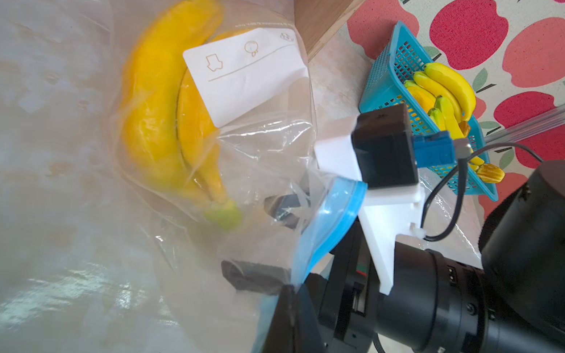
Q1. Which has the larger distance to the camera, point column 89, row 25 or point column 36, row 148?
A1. Point column 89, row 25 is the more distant one.

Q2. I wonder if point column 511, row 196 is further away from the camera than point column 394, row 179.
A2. yep

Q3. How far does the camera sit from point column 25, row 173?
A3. Roughly 7 in.

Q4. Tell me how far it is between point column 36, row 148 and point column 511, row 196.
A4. About 13 in apart.

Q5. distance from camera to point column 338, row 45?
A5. It's roughly 21 in from the lens.

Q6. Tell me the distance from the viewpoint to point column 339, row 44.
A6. About 21 in.

